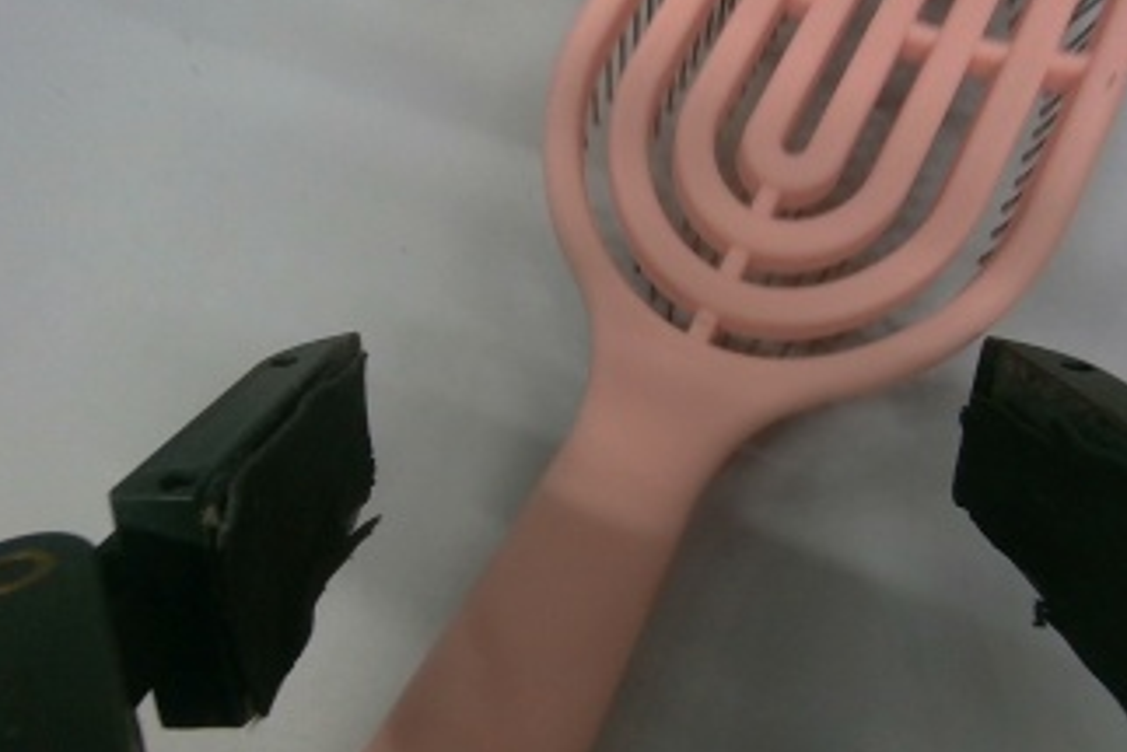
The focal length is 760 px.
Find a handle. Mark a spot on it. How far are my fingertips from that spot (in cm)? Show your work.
Where the fingertips would meet: pixel (647, 382), depth ≈ 11.2 cm
Handle: pixel (509, 697), depth ≈ 9.4 cm
Forward = object depth - fingertip depth = 9.4 - 11.2 = -1.8 cm
Right of the fingertips ≈ -1.8 cm
Down from the fingertips ≈ 3.8 cm
Distance = sqrt(forward^2 + right^2 + down^2) = sqrt((-1.8)^2 + (-1.8)^2 + 3.8^2) = 4.6 cm
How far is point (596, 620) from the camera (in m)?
0.097
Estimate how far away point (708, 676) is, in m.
0.115
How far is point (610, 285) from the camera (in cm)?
10.8
